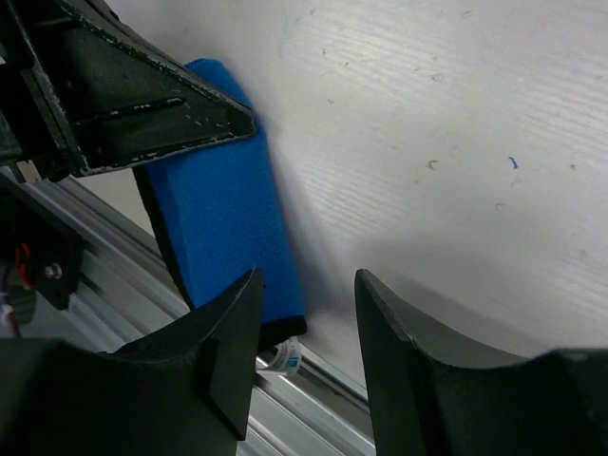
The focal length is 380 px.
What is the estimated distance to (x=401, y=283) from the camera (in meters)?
0.175

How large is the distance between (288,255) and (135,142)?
0.091m

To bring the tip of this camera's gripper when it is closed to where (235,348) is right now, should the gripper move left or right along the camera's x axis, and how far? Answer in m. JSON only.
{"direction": "left", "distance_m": 0.019}

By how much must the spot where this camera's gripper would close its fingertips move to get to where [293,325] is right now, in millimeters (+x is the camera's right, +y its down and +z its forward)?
(-8, 26, 32)

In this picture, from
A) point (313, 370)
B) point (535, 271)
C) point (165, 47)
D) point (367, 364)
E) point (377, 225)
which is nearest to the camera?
point (367, 364)

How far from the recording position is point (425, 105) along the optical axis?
6.24 inches

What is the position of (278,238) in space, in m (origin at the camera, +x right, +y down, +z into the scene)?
(-0.016, 0.002, 0.188)

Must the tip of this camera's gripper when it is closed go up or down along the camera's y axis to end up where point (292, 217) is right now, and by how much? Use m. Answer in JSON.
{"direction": "up", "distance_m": 0.027}

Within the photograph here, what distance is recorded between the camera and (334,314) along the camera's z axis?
0.639 feet

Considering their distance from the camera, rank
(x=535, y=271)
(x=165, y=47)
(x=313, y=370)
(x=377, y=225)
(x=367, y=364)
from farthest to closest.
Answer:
(x=165, y=47)
(x=313, y=370)
(x=377, y=225)
(x=535, y=271)
(x=367, y=364)

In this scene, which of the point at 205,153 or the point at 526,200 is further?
the point at 205,153

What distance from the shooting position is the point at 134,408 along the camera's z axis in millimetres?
52

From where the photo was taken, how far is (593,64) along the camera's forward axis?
0.423 feet

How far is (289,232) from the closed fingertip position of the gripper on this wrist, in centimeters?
5.7

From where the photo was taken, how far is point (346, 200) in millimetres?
183

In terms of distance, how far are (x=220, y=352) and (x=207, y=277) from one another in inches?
3.88

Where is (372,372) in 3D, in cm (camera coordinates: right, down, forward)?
(1.9, 4.2, 11.3)

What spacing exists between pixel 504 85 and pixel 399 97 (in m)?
0.042

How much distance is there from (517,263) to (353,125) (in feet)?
0.304

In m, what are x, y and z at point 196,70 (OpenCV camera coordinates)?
(-0.060, -0.085, 0.192)

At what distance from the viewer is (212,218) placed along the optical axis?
184 millimetres

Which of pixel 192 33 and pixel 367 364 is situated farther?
pixel 192 33

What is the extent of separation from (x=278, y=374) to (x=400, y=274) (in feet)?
0.311

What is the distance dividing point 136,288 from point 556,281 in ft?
0.851

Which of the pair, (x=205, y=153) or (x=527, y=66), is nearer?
(x=527, y=66)

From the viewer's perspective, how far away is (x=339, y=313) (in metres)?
0.193

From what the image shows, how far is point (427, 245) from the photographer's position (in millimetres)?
166
